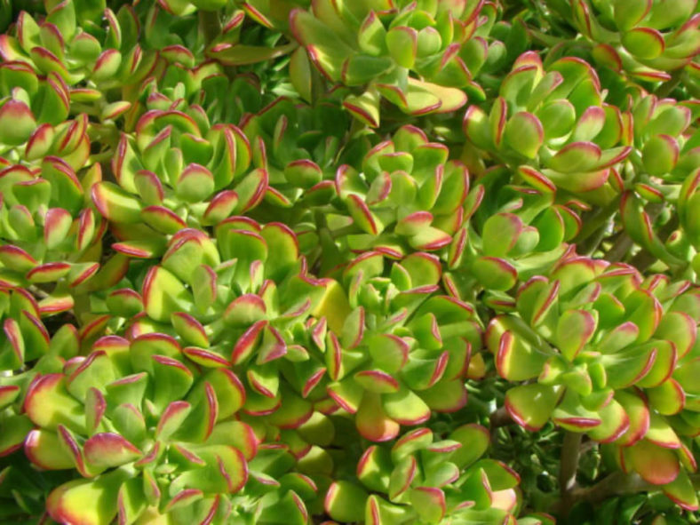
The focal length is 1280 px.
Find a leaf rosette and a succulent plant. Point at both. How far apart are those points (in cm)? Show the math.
Leaf rosette: pixel (556, 126), depth: about 73.4 cm
Succulent plant: pixel (401, 346), depth: about 65.8 cm
Gap in the image plane: about 15.2 cm
Depth gap = 73.4 - 65.8 = 7.6 cm
Distance = sqrt(gap in the image plane^2 + depth gap^2) = sqrt(15.2^2 + 7.6^2) = 17.0 cm
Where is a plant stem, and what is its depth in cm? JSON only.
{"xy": [568, 467], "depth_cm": 79.5}
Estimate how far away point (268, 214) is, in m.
0.782
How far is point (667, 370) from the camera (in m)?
0.660
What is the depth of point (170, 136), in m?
0.718
